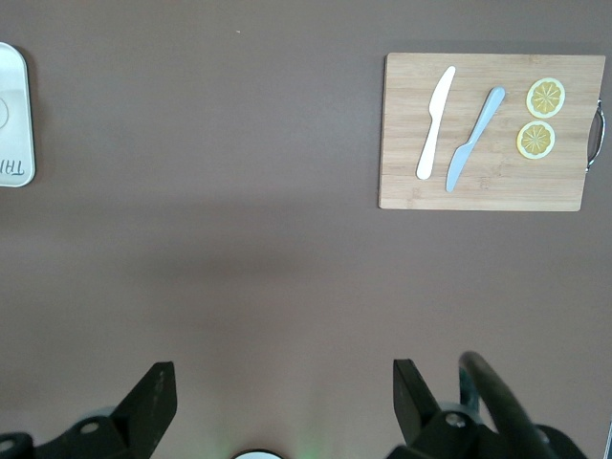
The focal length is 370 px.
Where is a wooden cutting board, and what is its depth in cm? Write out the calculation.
Location: (498, 179)
Opposite edges: (383, 130), (588, 133)
Span in pixels = √((588 - 383)² + (133 - 130)²) = 205 px
Physical span ≈ 32.4 cm
Distance from the camera = focal length × physical span / span in pixels = 370 × 32.4 / 205 = 58.5 cm
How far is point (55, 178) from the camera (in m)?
0.61
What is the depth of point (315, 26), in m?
0.56
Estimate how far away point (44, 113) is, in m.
0.59
